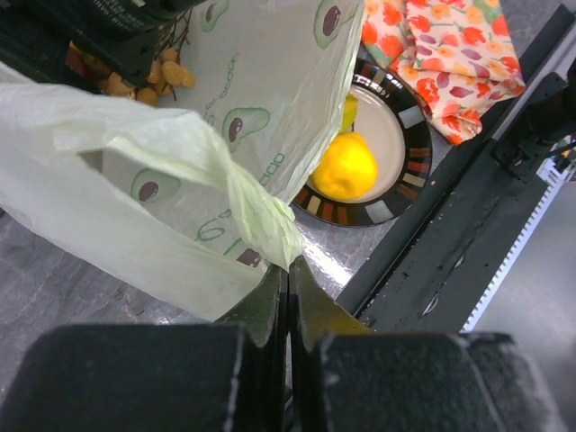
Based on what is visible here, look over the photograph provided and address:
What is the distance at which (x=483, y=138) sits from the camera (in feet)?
1.678

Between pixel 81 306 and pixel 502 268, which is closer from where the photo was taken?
pixel 81 306

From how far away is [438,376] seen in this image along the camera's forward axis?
1.22 inches

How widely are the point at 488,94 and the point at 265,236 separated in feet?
1.600

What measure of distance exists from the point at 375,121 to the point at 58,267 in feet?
1.313

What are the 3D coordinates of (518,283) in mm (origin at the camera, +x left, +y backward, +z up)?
(-306, -473, -90)

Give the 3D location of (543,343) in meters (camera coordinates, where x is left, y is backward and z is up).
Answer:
(-0.334, -0.465, -0.168)

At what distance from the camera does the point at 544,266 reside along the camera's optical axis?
0.489 m

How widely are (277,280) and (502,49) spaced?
555mm

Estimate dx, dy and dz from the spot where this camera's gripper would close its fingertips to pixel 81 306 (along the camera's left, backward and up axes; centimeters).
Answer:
(21.3, -20.4, -7.2)

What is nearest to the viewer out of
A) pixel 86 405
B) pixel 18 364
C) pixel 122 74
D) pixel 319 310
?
pixel 86 405

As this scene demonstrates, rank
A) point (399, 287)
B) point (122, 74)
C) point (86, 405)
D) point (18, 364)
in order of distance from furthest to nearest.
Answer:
point (399, 287)
point (18, 364)
point (122, 74)
point (86, 405)

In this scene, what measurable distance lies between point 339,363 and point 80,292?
39.7cm

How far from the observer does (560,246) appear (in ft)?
1.645

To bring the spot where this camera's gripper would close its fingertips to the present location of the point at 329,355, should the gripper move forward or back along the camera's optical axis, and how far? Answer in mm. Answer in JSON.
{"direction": "back", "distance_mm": 116}

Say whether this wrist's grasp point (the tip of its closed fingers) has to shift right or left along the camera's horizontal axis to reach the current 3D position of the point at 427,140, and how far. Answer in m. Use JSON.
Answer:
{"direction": "right", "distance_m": 0.173}

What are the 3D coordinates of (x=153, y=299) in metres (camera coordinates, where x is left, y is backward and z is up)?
(0.147, -0.370, -0.086)

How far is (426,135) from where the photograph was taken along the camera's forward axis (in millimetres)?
451

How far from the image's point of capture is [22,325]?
339mm

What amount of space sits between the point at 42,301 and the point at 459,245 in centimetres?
48.4

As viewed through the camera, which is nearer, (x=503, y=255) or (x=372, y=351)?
(x=372, y=351)

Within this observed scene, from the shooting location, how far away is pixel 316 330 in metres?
0.075

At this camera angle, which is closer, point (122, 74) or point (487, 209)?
point (122, 74)

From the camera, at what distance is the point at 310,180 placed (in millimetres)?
407

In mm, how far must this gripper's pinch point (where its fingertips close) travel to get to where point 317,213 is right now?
254

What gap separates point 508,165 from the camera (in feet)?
1.628

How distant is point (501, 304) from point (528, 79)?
360mm
